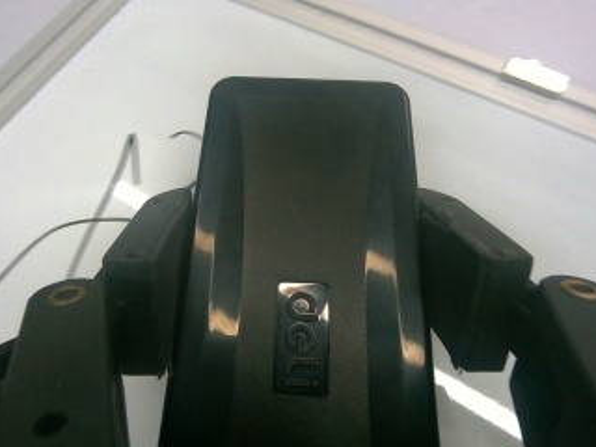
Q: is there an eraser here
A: Yep
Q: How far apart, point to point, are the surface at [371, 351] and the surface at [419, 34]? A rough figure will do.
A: 12 cm
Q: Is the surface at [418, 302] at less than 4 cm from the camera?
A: Nope
